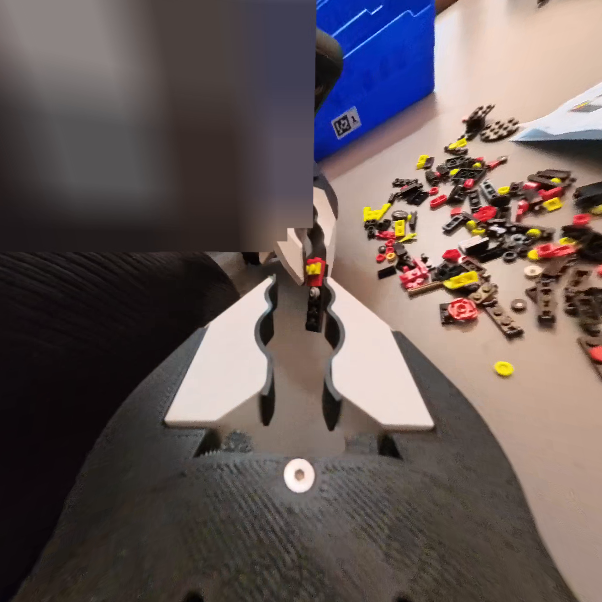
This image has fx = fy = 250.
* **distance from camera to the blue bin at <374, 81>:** 35.6 centimetres
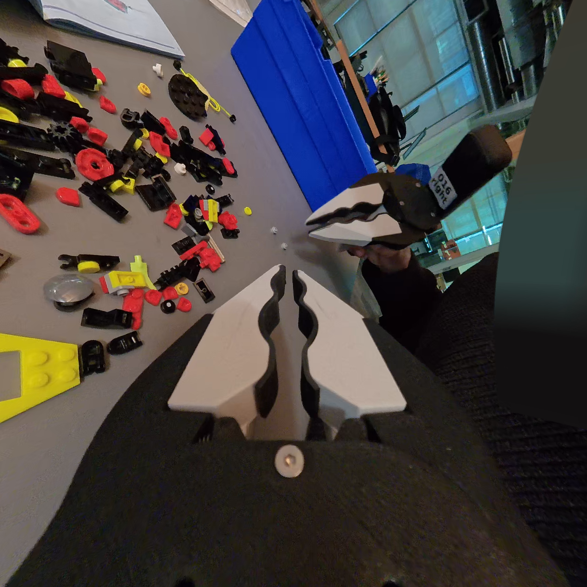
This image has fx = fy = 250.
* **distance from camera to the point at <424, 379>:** 7.1 centimetres
